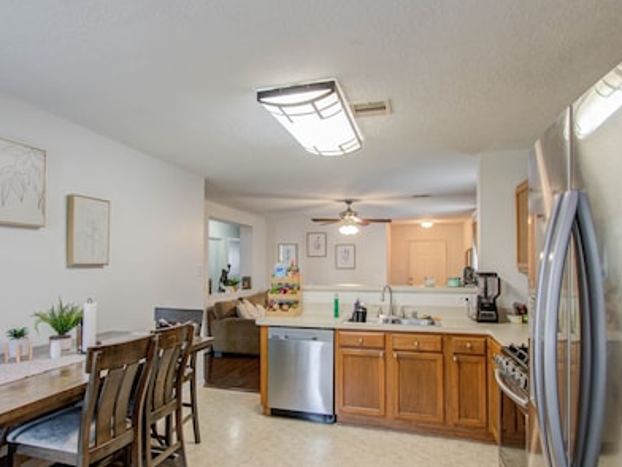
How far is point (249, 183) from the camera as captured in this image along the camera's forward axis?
5388 mm

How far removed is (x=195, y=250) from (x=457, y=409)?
2.95m

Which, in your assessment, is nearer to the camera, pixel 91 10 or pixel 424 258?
pixel 91 10

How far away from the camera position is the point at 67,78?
229cm

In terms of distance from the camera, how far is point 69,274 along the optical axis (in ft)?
9.40

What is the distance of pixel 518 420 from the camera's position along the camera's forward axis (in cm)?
270

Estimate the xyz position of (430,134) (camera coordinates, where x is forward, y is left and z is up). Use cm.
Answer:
(368, -89, 76)

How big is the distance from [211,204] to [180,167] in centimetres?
236

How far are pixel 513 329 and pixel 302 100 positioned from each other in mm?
2448

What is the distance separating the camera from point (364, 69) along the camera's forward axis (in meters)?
2.43

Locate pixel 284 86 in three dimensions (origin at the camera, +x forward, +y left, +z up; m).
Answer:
(2.55, 0.17, 0.82)

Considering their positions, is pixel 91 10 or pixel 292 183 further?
pixel 292 183

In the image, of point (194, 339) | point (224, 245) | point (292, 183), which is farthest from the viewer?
point (224, 245)

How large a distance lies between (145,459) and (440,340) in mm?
2392

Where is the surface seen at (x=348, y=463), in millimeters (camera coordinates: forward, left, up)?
(3002, -240, -1580)

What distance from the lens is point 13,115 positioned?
8.16 ft

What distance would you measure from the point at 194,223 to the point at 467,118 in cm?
281

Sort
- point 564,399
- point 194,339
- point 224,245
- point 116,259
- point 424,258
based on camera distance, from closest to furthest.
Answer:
point 564,399, point 194,339, point 116,259, point 224,245, point 424,258

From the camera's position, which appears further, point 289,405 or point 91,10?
point 289,405

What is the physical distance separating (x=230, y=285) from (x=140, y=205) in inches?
167

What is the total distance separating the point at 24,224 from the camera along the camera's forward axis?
248 cm

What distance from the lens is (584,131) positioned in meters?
1.14

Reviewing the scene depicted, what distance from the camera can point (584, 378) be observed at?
1.04 meters
